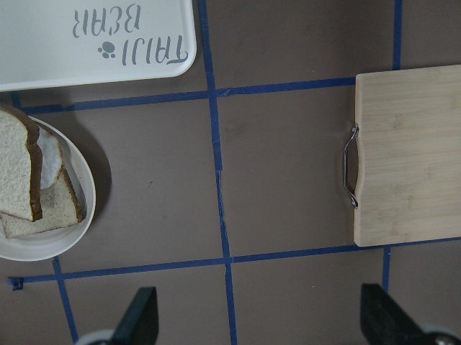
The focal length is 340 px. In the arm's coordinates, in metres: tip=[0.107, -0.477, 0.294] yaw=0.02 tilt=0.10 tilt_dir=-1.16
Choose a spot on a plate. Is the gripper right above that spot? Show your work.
Plate: pixel (47, 244)
Spot straight below the gripper: (232, 170)
Error right in the picture ≈ -0.255 m
Error up in the picture ≈ -0.093 m
Picture right, in the arm's axes = (cos(yaw), sin(yaw)) = (cos(0.02), sin(0.02)) = (1.000, 0.020)
Picture up, in the arm's axes = (-sin(yaw), cos(yaw)) = (-0.020, 1.000)
Move = error right × picture right + error up × picture up = -0.255 × (1.000, 0.020) + (-0.093) × (-0.020, 1.000) = (-0.253, -0.098) m
New position = tip + move = (0.107, -0.477) + (-0.253, -0.098) = (-0.146, -0.575) m
Distance to move = √((-0.253)² + (-0.098)²) = 0.271 m
Lined up (within 0.02 m)? 0.271 ≥ 0.02, so no
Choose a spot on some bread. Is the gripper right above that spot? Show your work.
Bread: pixel (19, 150)
Spot straight below the gripper: (232, 170)
Error right in the picture ≈ -0.243 m
Error up in the picture ≈ 0.043 m
Picture right, in the arm's axes = (cos(yaw), sin(yaw)) = (cos(0.02), sin(0.02)) = (1.000, 0.020)
Picture up, in the arm's axes = (-sin(yaw), cos(yaw)) = (-0.020, 1.000)
Move = error right × picture right + error up × picture up = -0.243 × (1.000, 0.020) + 0.043 × (-0.020, 1.000) = (-0.244, 0.038) m
New position = tip + move = (0.107, -0.477) + (-0.244, 0.038) = (-0.137, -0.439) m
Distance to move = √((-0.244)² + 0.038²) = 0.247 m
Lined up (within 0.02 m)? 0.247 ≥ 0.02, so no
